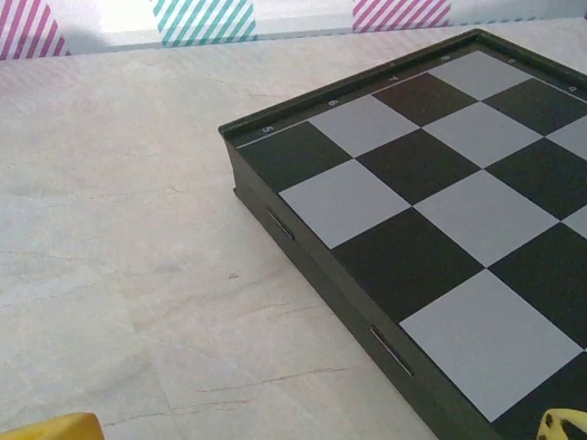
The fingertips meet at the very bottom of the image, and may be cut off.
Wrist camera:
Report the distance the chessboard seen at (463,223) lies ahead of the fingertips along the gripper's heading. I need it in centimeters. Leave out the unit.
9.4
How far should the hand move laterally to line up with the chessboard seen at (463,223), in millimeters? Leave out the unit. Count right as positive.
+57
